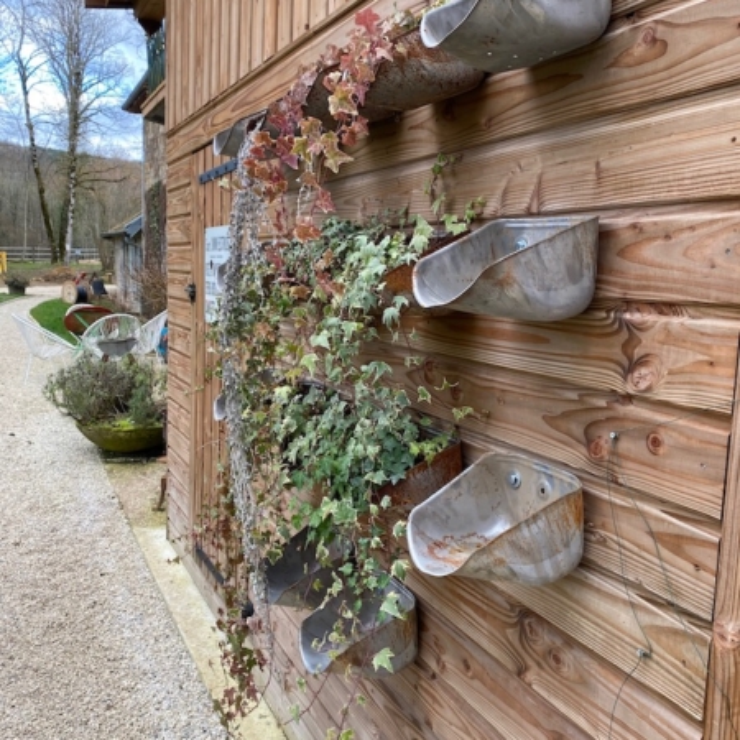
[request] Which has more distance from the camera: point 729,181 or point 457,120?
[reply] point 457,120
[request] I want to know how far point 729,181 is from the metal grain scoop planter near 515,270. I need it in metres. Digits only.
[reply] 0.35
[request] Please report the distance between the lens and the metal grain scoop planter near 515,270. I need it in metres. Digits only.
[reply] 1.65
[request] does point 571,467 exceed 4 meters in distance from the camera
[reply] No
